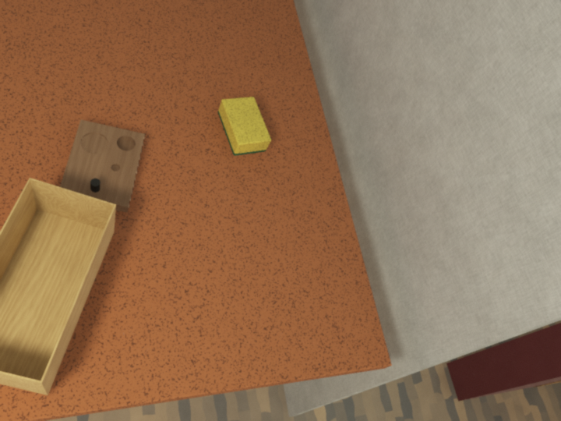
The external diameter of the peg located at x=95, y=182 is 1.4 cm.
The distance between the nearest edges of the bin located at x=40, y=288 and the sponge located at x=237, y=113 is 26.3 cm.
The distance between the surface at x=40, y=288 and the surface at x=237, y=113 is 44.7 cm.
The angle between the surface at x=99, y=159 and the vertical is 90°.
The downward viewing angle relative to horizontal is 56°.
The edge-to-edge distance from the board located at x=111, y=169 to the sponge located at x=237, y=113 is 15.2 cm.
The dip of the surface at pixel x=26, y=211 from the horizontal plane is 90°.
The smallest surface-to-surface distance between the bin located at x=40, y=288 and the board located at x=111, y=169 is 2.5 cm.
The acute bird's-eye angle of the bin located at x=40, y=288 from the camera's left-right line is 79°.
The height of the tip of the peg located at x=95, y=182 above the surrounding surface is 2.0 cm.
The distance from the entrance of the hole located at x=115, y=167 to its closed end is 0.6 cm.
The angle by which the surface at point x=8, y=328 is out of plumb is 90°.
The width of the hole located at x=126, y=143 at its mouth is 3.0 cm.
